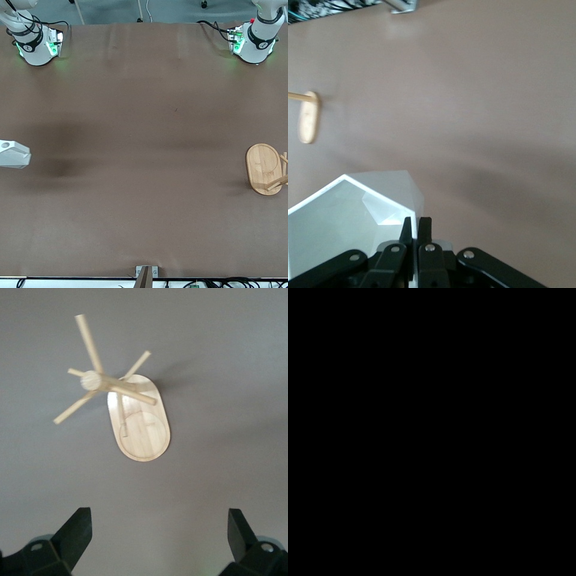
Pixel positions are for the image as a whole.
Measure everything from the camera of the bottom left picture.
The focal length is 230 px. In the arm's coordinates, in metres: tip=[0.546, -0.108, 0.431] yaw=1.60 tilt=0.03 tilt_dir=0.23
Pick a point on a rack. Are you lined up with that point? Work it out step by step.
Rack: pixel (139, 426)
Where the gripper would land: (169, 438)
Error right in the picture ≈ -0.074 m
Error up in the picture ≈ 0.032 m
Picture right, in the arm's axes = (cos(yaw), sin(yaw)) = (cos(1.60), sin(1.60)) = (-0.029, 1.000)
Picture up, in the arm's axes = (-sin(yaw), cos(yaw)) = (-1.000, -0.029)
Move = error right * picture right + error up * picture up = -0.074 * (-0.029, 1.000) + 0.032 * (-1.000, -0.029) = (-0.030, -0.075) m
New position = tip + move = (0.546, -0.108) + (-0.030, -0.075) = (0.516, -0.183) m
Distance to move = sqrt((-0.030)^2 + (-0.075)^2) = 0.081 m
Lined up (within 0.02 m)? 0.081 >= 0.02, so no
